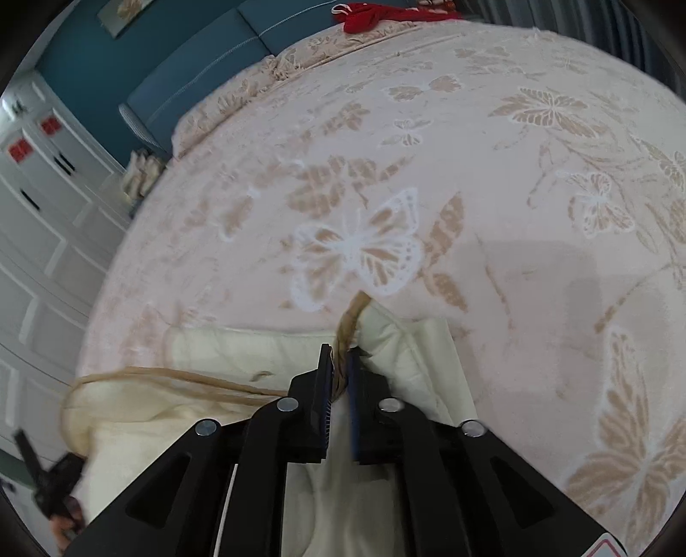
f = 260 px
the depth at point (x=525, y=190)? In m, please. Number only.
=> 0.145
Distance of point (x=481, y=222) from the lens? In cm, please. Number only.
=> 15.0
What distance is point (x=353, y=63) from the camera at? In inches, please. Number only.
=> 23.5
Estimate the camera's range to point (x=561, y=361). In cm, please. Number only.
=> 9.1
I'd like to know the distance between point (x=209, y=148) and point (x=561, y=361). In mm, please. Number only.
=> 1013
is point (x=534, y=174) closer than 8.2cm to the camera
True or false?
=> False
